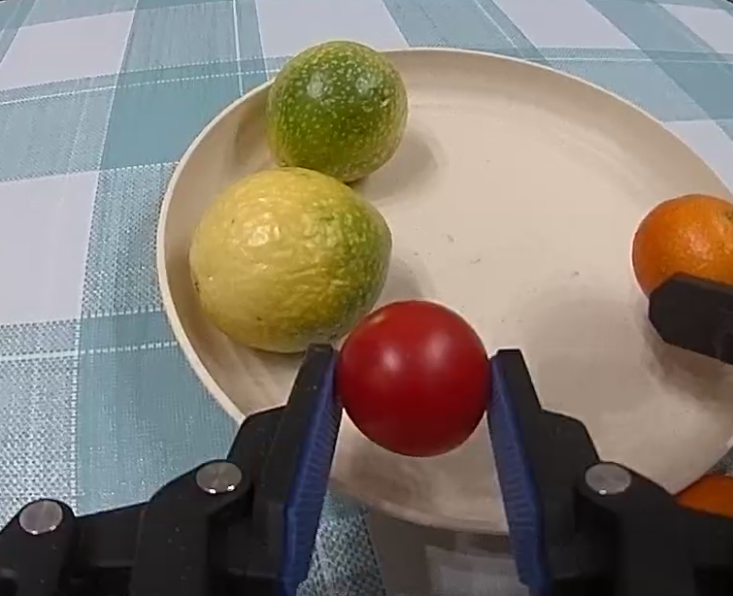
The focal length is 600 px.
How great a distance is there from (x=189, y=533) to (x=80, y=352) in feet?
0.356

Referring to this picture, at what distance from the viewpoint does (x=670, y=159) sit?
0.664ft

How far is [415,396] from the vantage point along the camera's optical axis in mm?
108

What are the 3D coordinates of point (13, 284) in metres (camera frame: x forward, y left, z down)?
(0.171, 0.116, 0.000)

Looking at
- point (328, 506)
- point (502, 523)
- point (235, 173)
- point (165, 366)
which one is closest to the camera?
point (502, 523)

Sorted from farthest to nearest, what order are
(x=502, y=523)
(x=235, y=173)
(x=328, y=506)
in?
(x=235, y=173), (x=328, y=506), (x=502, y=523)

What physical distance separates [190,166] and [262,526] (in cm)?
12.8

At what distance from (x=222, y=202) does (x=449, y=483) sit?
0.087m

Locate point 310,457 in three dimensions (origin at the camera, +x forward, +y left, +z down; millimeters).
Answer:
(89, 9, 25)

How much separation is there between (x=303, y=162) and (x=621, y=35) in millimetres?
248

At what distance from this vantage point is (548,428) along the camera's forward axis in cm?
9.3

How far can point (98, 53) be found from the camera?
264 millimetres

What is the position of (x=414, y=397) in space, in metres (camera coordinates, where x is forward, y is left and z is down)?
(0.108, -0.008, 0.018)

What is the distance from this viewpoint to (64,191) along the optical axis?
0.200 metres

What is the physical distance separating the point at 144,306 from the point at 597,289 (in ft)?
0.466

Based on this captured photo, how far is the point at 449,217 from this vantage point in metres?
0.198

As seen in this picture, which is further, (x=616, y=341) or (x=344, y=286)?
(x=616, y=341)

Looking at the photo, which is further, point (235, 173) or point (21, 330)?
point (235, 173)

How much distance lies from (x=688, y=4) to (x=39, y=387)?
1.570 ft

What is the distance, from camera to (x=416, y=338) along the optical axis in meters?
0.110

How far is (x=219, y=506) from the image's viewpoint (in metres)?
0.076

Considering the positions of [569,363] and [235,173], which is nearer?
[569,363]

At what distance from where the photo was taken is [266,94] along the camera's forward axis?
0.665ft
